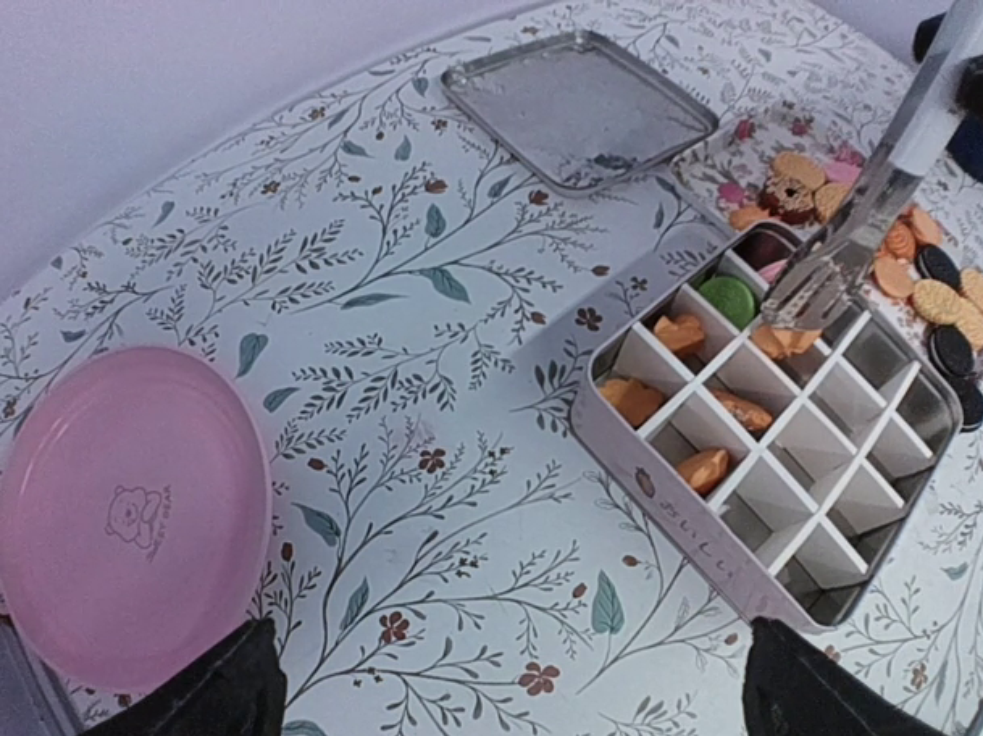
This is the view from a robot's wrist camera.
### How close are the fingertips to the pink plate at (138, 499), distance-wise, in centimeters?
27.4 centimeters

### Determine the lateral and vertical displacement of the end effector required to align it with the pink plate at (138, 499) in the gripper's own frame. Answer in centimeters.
Left: 21.6 centimeters, down: 8.8 centimeters

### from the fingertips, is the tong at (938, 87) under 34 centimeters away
Yes

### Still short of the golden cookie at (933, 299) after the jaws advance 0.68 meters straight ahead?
No

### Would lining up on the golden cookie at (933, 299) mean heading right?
Yes

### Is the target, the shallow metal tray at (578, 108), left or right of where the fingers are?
Right

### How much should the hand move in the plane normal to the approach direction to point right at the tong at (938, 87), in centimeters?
Right: 13.6 centimeters, up: 11.9 centimeters

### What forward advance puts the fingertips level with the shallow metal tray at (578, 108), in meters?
0.418 meters

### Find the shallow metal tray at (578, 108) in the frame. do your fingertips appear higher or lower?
Lower

